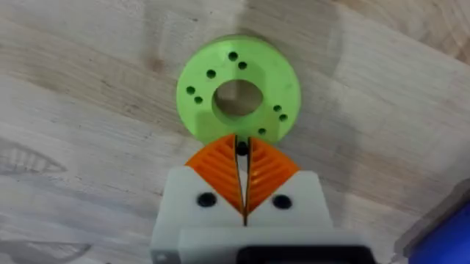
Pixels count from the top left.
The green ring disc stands 2.5 centimetres high.
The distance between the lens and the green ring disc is 17.4 centimetres.
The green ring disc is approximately 8.4 centimetres in width.
